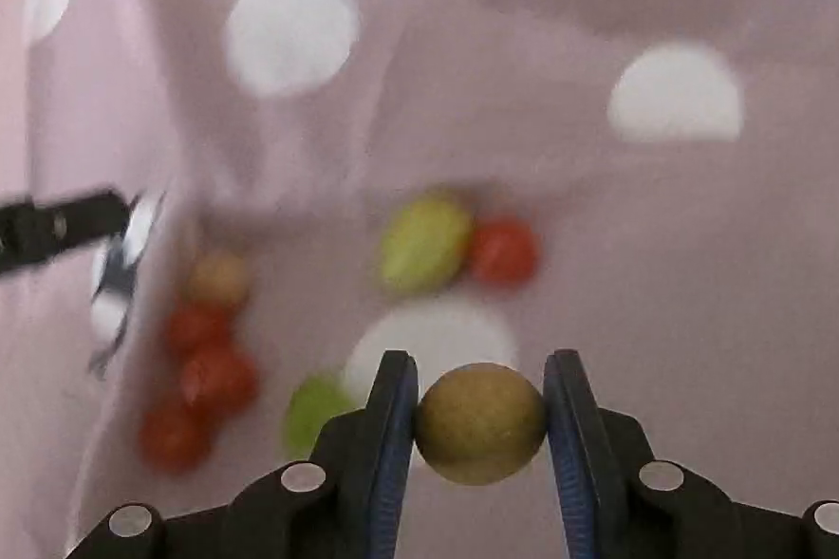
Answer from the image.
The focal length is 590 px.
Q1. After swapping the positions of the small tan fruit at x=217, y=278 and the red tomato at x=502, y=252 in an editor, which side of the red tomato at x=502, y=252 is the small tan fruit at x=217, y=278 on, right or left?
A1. right

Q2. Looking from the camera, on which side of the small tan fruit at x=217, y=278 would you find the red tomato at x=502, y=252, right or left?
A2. right

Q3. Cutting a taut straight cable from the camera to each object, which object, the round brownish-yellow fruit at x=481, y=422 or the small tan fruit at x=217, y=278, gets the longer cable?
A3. the small tan fruit

